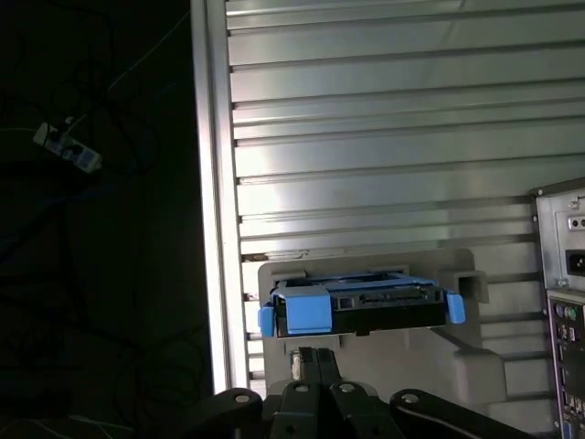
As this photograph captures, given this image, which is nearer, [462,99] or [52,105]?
[462,99]

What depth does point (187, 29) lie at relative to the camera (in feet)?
4.124

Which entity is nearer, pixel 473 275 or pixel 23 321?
pixel 473 275

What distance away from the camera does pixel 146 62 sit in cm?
124.7

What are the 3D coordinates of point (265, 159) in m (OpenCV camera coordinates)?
(-0.028, -0.067, 0.377)

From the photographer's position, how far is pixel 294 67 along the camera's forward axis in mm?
381

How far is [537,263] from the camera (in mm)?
367

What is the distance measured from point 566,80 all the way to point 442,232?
0.208 m

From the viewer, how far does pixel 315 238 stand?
1.223 feet

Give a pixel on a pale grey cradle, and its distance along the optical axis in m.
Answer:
(462, 351), 0.233 m

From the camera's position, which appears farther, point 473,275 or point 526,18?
point 526,18

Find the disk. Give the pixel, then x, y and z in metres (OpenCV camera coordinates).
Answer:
[361,306], at (0.041, 0.049, 0.214)

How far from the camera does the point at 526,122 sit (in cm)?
37.5

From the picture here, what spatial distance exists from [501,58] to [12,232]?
4.734 ft

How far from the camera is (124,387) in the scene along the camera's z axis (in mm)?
1196

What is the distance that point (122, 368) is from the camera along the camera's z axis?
3.929 ft

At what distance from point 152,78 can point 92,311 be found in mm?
821

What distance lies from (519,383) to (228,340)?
0.984 feet

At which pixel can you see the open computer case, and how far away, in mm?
(562,303), 335 mm

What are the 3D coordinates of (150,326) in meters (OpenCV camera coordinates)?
(-0.475, 0.340, 1.202)
